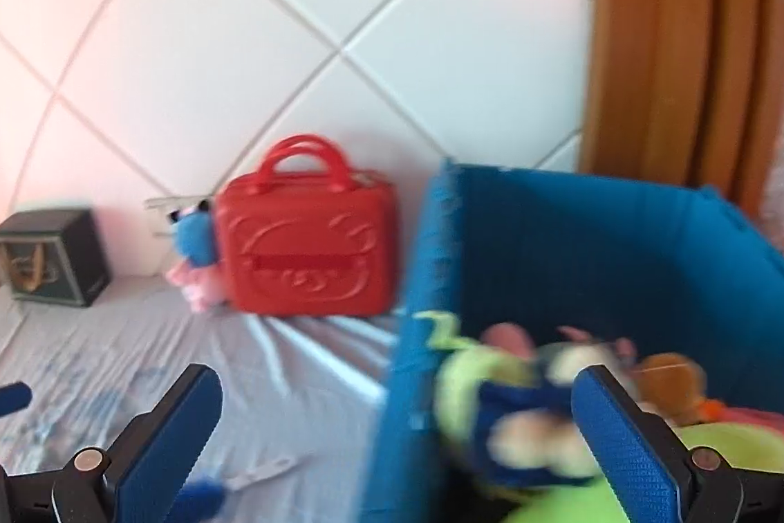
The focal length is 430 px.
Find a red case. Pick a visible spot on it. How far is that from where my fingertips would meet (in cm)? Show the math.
Where the fingertips would meet: at (403, 356), depth ≈ 12.9 cm
Red case: at (308, 243), depth ≈ 63.0 cm
Ahead = object depth − fingertip depth = 63.0 − 12.9 = 50.1 cm
Right of the fingertips ≈ -13.9 cm
Down from the fingertips ≈ -3.0 cm
Distance = √(ahead² + right² + down²) = √(50.1² + (-13.9)² + (-3.0)²) = 52.1 cm
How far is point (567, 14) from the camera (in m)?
0.647
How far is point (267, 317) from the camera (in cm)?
69.0
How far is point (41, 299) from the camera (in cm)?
66.1
